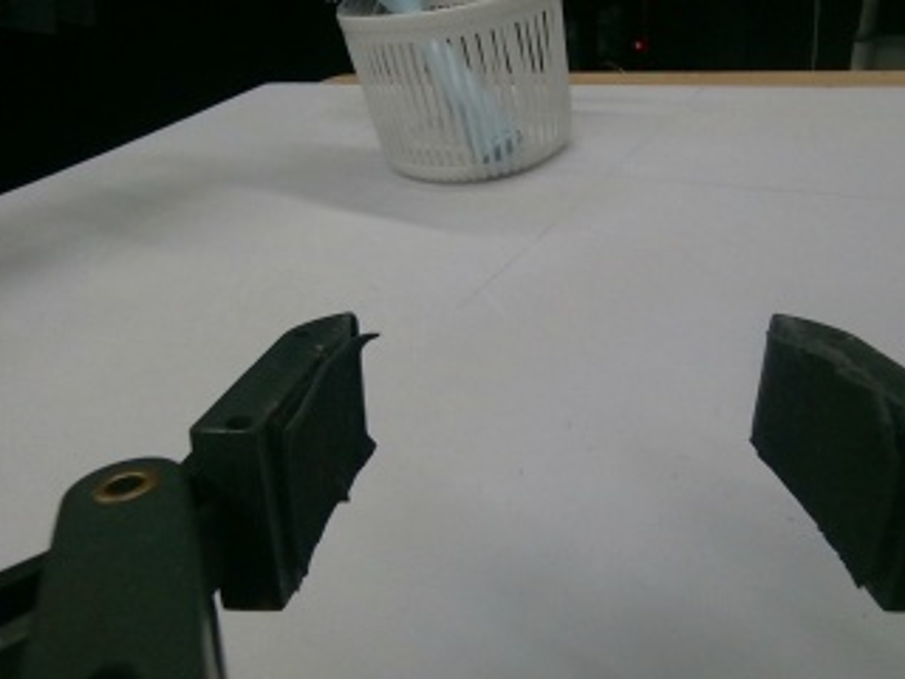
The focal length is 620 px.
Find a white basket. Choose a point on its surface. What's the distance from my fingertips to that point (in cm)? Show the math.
Where the fingertips would meet: at (559, 375), depth ≈ 11.2 cm
White basket: at (459, 63), depth ≈ 31.6 cm
Ahead = object depth − fingertip depth = 31.6 − 11.2 = 20.4 cm
Right of the fingertips ≈ -3.5 cm
Down from the fingertips ≈ -14.8 cm
Distance = √(ahead² + right² + down²) = √(20.4² + (-3.5)² + (-14.8)²) = 25.4 cm
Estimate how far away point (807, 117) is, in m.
0.357
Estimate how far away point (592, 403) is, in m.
0.200
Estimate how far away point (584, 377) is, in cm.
21.1
